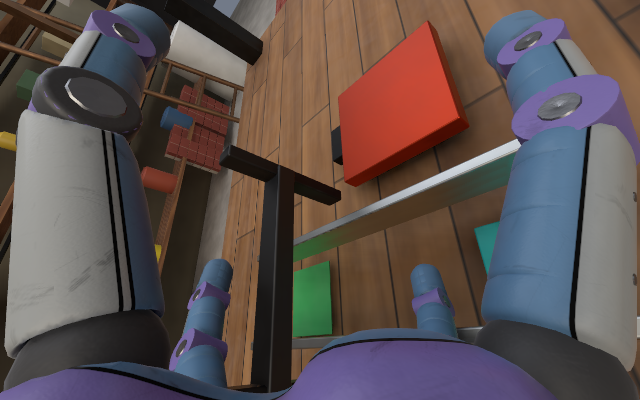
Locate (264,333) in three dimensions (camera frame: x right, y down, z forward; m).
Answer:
(-0.039, 0.094, 0.203)

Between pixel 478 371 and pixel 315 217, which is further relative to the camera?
pixel 315 217

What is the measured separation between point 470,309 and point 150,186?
9.620 ft

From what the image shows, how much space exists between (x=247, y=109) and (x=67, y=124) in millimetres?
849

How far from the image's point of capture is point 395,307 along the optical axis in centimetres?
30.0

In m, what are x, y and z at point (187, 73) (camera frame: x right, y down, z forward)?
(-1.586, -1.514, 3.437)

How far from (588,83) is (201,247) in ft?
11.223

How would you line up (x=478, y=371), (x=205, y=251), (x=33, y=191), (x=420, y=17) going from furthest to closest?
(x=205, y=251)
(x=420, y=17)
(x=33, y=191)
(x=478, y=371)

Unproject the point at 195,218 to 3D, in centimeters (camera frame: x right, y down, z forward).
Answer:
(-142.5, 21.2, 328.5)

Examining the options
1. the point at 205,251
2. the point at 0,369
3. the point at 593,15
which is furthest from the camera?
the point at 205,251

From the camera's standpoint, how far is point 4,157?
239.6 cm

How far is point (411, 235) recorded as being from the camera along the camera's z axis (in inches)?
12.21

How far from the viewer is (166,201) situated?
285.9cm

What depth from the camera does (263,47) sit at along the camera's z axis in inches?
35.95

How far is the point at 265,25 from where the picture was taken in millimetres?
3731

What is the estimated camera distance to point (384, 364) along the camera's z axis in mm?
30

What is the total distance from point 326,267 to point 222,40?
803 mm

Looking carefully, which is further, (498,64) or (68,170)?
(498,64)

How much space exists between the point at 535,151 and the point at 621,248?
27mm

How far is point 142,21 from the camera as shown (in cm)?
10.8

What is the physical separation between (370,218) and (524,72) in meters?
0.197

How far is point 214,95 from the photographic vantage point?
4128 mm

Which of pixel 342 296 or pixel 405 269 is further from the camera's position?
pixel 342 296
